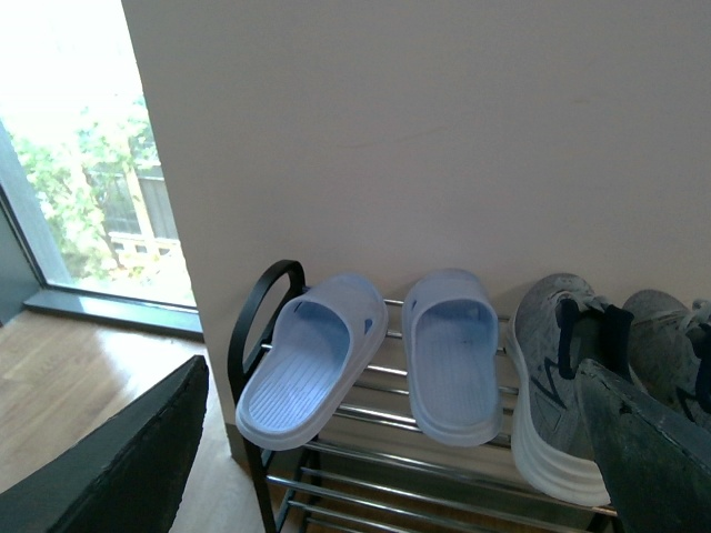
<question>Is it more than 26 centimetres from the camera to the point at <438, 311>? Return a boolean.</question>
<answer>True</answer>
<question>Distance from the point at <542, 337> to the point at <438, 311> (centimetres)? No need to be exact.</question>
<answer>~13 centimetres.</answer>
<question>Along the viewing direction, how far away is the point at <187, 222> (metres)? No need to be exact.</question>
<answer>~0.61 metres.</answer>
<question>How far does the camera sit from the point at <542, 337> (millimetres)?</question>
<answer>~395 millimetres.</answer>
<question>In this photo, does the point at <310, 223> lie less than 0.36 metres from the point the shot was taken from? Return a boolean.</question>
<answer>False</answer>
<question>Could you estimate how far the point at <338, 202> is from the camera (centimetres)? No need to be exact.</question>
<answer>~55 centimetres.</answer>
